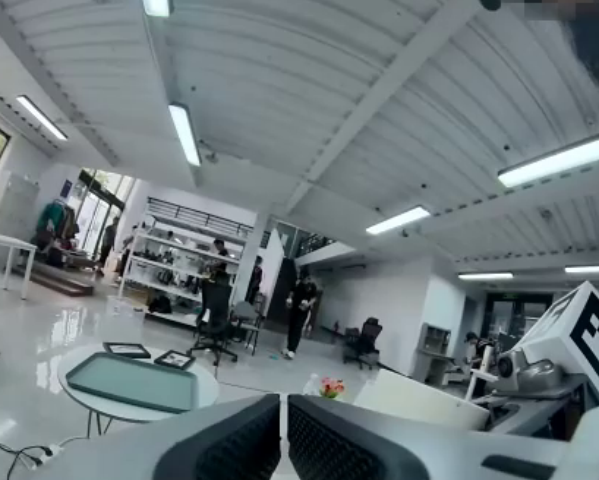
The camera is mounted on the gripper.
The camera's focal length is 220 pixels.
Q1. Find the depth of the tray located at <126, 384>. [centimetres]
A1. 39.5 cm

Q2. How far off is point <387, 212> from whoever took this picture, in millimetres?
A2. 3746 mm

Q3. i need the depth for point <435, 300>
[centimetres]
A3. 424.7 cm

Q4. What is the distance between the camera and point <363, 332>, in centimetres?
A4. 456.3 cm

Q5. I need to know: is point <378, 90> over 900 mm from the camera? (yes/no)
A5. Yes

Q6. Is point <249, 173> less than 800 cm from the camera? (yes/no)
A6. Yes

